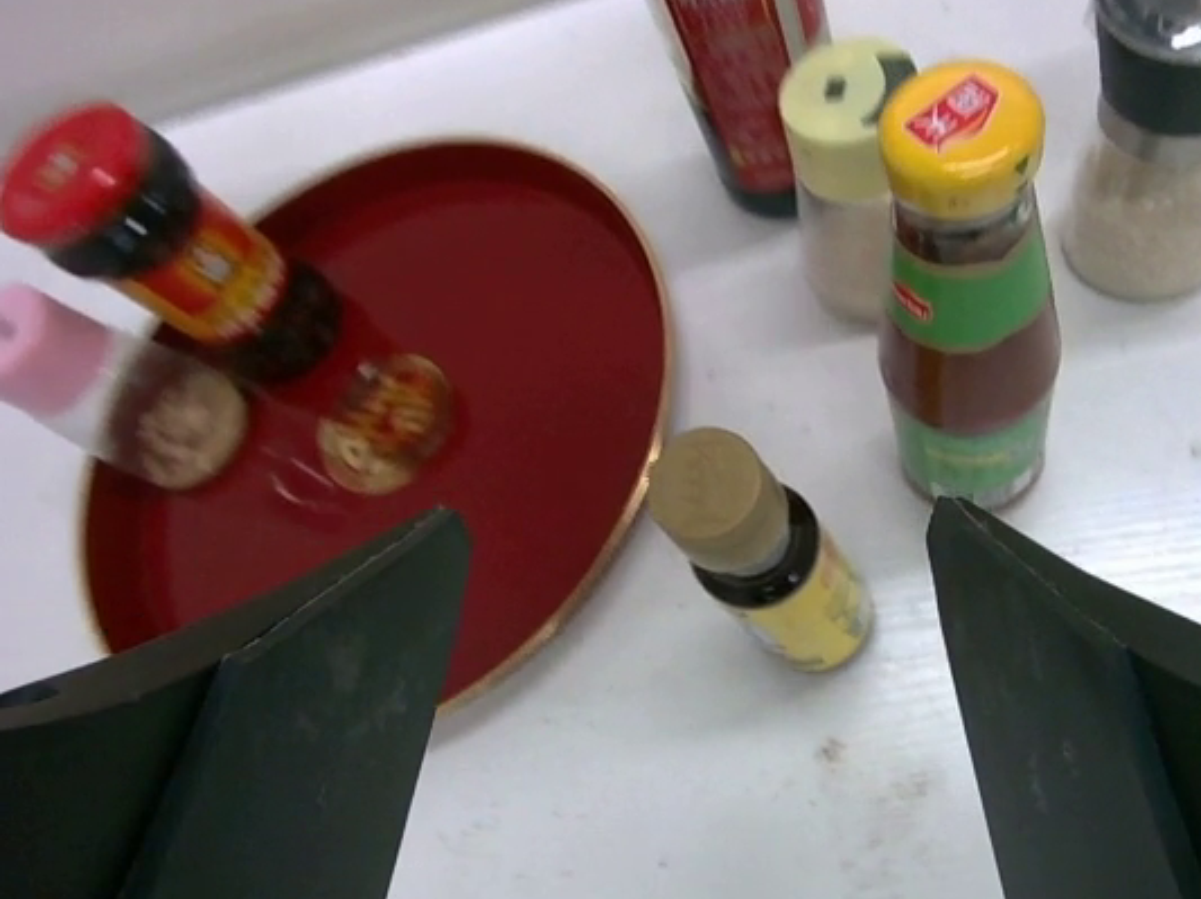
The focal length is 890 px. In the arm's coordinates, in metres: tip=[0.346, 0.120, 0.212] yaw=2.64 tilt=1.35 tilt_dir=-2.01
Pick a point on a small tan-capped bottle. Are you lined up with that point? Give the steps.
Small tan-capped bottle: at (755, 548)
Going straight down, the gripper lands at: (861, 702)
Offset right in the image ≈ -0.004 m
Offset up in the image ≈ 0.015 m
Image right, in the arm's axes = (cos(yaw), sin(yaw)) = (cos(2.64), sin(2.64)) = (-0.877, 0.481)
Image up, in the arm's axes = (-sin(yaw), cos(yaw)) = (-0.481, -0.877)
Move = offset right × image right + offset up × image up = -0.004 × (-0.877, 0.481) + 0.015 × (-0.481, -0.877) = (-0.004, -0.015) m
Goal = tip + move = (0.346, 0.120) + (-0.004, -0.015) = (0.342, 0.105) m
Distance to move = √((-0.004)² + (-0.015)²) = 0.016 m
Lined up (within 0.02 m)? 0.016 < 0.02, so yes
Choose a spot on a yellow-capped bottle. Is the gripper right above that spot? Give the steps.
Yellow-capped bottle: at (970, 289)
Going straight down, the gripper lands at: (861, 702)
Offset right in the image ≈ 0.053 m
Offset up in the image ≈ 0.066 m
Image right, in the arm's axes = (cos(yaw), sin(yaw)) = (cos(2.64), sin(2.64)) = (-0.877, 0.481)
Image up, in the arm's axes = (-sin(yaw), cos(yaw)) = (-0.481, -0.877)
Move = offset right × image right + offset up × image up = 0.053 × (-0.877, 0.481) + 0.066 × (-0.481, -0.877) = (-0.078, -0.032) m
Goal = tip + move = (0.346, 0.120) + (-0.078, -0.032) = (0.268, 0.088) m
Distance to move = √((-0.078)² + (-0.032)²) = 0.084 m
Lined up (within 0.02 m)? 0.084 ≥ 0.02, so no
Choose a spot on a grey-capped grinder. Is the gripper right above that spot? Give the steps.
Grey-capped grinder: at (1186, 109)
Going straight down, the gripper lands at: (861, 702)
Offset right in the image ≈ 0.125 m
Offset up in the image ≈ 0.146 m
Image right, in the arm's axes = (cos(yaw), sin(yaw)) = (cos(2.64), sin(2.64)) = (-0.877, 0.481)
Image up, in the arm's axes = (-sin(yaw), cos(yaw)) = (-0.481, -0.877)
Move = offset right × image right + offset up × image up = 0.125 × (-0.877, 0.481) + 0.146 × (-0.481, -0.877) = (-0.180, -0.068) m
Goal = tip + move = (0.346, 0.120) + (-0.180, -0.068) = (0.166, 0.052) m
Distance to move = √((-0.180)² + (-0.068)²) = 0.192 m
Lined up (within 0.02 m)? 0.192 ≥ 0.02, so no
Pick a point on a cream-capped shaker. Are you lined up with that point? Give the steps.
Cream-capped shaker: at (839, 165)
Going straight down, the gripper lands at: (861, 702)
Offset right in the image ≈ 0.020 m, ignoring height (the point only appears left of the landing spot because of the viewpoint)
Offset up in the image ≈ 0.157 m
Image right, in the arm's axes = (cos(yaw), sin(yaw)) = (cos(2.64), sin(2.64)) = (-0.877, 0.481)
Image up, in the arm's axes = (-sin(yaw), cos(yaw)) = (-0.481, -0.877)
Move = offset right × image right + offset up × image up = 0.020 × (-0.877, 0.481) + 0.157 × (-0.481, -0.877) = (-0.093, -0.128) m
Goal = tip + move = (0.346, 0.120) + (-0.093, -0.128) = (0.253, -0.008) m
Distance to move = √((-0.093)² + (-0.128)²) = 0.158 m
Lined up (within 0.02 m)? 0.158 ≥ 0.02, so no
